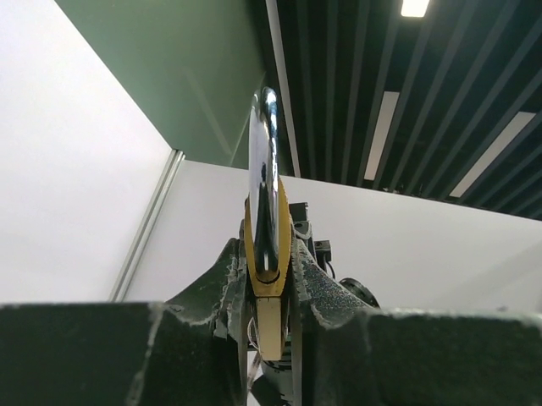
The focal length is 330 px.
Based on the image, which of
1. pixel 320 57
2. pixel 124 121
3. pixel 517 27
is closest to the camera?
pixel 124 121

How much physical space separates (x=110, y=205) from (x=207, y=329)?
0.777 metres

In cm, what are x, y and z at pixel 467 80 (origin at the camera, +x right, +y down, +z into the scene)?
(102.8, -66.1, 172.6)

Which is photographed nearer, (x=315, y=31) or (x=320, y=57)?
(x=315, y=31)

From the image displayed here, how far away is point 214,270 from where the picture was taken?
0.103 meters

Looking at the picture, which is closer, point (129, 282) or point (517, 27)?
point (129, 282)

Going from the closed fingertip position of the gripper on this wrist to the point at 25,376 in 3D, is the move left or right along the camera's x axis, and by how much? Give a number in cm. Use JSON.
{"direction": "left", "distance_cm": 2.2}

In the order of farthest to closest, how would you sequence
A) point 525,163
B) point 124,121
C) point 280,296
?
point 525,163, point 124,121, point 280,296

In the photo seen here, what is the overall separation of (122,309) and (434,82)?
208.6 cm

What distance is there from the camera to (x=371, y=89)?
1956 mm

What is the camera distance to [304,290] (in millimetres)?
87

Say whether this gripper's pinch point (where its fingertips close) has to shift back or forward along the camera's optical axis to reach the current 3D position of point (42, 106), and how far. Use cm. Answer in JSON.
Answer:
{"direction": "forward", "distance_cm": 38.2}

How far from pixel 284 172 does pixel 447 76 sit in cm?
155.8

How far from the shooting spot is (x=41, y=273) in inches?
23.46

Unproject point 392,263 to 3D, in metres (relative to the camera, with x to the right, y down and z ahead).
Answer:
(0.287, 0.135, 0.783)

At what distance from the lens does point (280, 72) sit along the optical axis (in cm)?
185.9

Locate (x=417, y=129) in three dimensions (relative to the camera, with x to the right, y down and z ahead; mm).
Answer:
(973, -512, 2207)

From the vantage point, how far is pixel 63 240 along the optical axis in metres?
0.632

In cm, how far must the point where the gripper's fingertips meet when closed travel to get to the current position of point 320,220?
71.3

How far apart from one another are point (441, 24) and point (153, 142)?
55.36 inches

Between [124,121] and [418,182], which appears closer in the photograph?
[124,121]

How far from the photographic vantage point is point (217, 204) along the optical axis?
90.9 cm

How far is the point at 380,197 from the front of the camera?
855 mm

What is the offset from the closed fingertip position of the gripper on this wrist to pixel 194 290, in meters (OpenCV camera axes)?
(-0.020, 0.004, -0.063)

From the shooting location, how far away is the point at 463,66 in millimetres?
1666

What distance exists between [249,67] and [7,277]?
4.604 feet

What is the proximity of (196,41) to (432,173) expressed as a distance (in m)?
2.221
